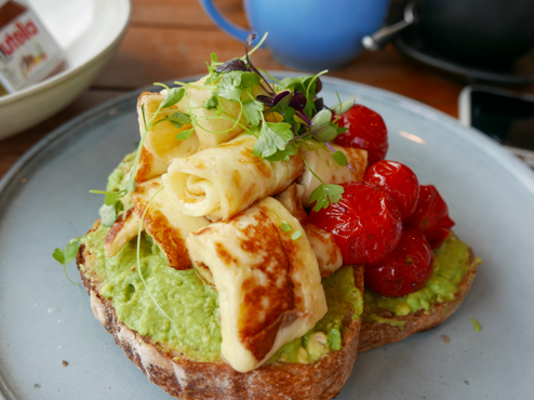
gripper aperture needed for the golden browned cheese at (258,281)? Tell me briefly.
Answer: 0.037 m
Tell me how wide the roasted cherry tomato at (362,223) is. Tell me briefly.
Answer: roughly 0.031 m
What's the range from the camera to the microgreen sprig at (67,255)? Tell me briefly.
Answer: Depth: 0.255 m.
